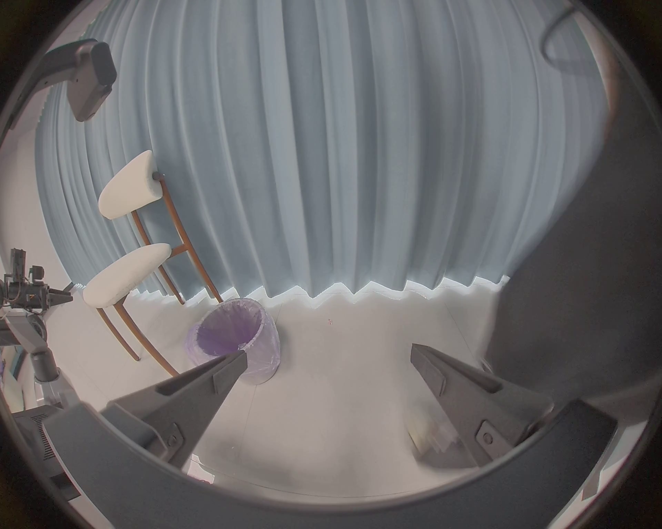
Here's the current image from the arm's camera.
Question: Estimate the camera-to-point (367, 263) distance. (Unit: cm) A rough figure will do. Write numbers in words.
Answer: eighty-two centimetres

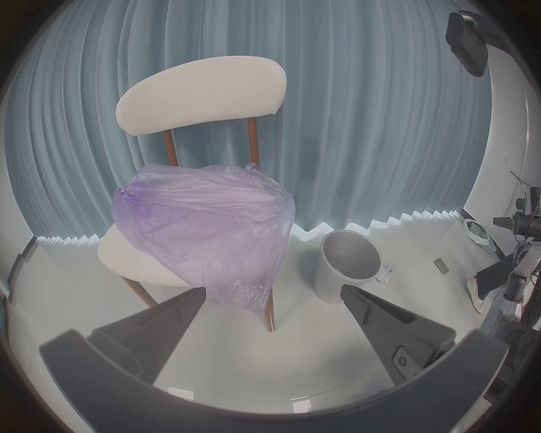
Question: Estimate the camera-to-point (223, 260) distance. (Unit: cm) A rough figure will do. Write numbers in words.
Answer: twenty-one centimetres

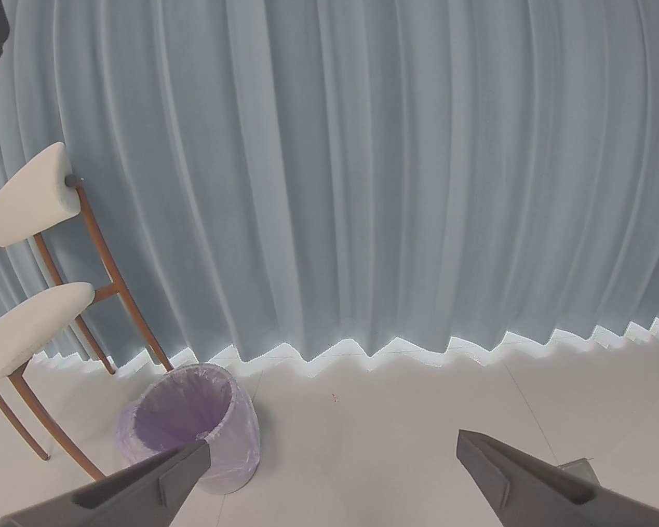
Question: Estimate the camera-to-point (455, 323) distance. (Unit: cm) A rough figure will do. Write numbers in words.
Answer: seventy-eight centimetres

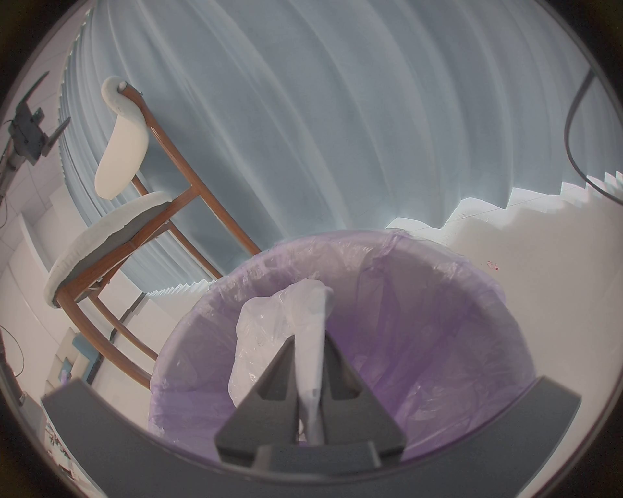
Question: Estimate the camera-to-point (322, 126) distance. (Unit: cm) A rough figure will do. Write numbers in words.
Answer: thirty-three centimetres

